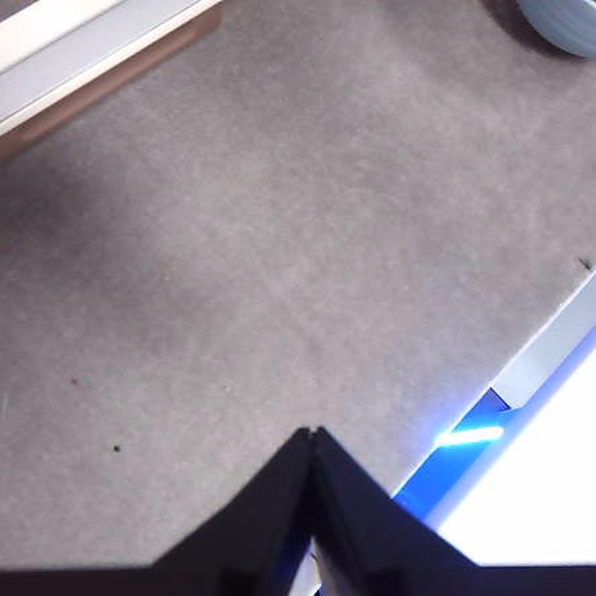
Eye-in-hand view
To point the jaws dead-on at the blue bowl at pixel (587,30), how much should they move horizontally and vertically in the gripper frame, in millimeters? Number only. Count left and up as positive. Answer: [-143, 102]
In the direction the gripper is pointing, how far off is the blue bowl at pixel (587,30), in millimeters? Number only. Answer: 249
